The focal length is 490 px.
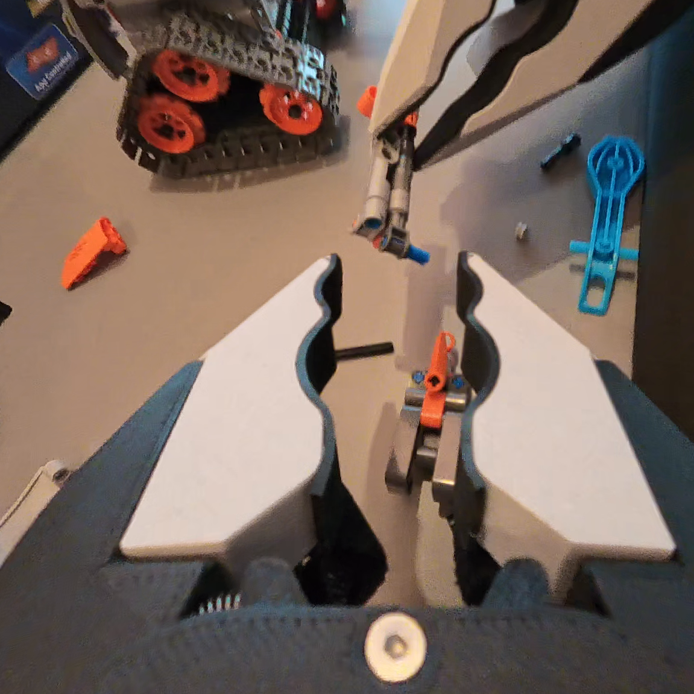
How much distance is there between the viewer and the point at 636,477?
0.068m

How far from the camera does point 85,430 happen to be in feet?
0.810

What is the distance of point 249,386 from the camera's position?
0.297 feet

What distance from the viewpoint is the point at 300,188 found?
0.278 meters

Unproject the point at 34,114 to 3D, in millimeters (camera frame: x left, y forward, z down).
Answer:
(229, 380, -177)

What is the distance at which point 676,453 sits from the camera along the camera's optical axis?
0.071 metres

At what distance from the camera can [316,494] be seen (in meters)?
0.073

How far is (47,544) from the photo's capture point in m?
0.070

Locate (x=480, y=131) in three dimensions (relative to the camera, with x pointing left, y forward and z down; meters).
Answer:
(-0.048, 0.161, -0.077)

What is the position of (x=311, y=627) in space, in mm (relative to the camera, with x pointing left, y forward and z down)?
(3, 54, 29)

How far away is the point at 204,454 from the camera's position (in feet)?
0.259

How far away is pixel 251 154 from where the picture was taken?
0.295 meters
